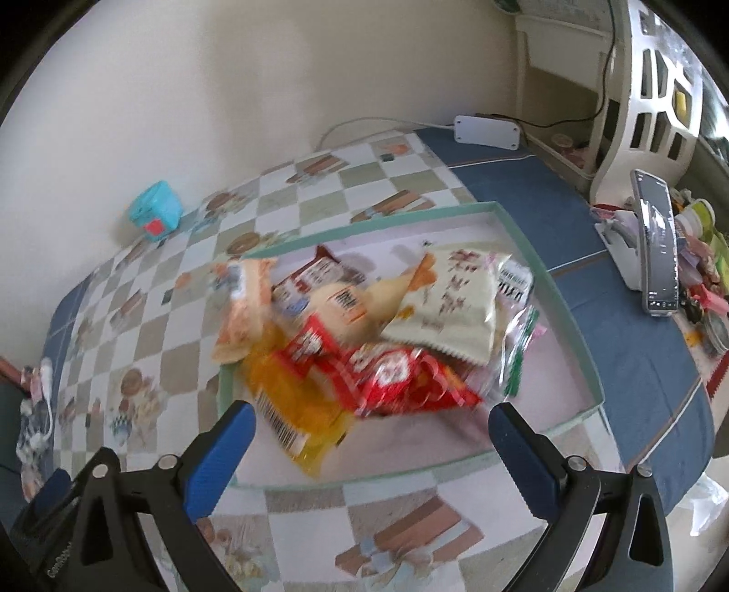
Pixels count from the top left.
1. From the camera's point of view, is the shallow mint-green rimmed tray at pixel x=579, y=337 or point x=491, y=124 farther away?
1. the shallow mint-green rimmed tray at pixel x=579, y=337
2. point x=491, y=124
2. point x=491, y=124
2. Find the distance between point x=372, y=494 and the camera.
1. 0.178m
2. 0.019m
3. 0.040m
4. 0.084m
1. 0.178m
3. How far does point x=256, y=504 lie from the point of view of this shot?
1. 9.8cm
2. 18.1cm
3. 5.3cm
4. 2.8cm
2. 18.1cm
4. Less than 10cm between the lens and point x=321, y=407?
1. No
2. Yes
1. No
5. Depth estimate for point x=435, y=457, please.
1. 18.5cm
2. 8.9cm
1. 18.5cm
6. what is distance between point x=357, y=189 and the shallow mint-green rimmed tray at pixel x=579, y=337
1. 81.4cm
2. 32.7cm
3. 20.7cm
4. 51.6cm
2. 32.7cm
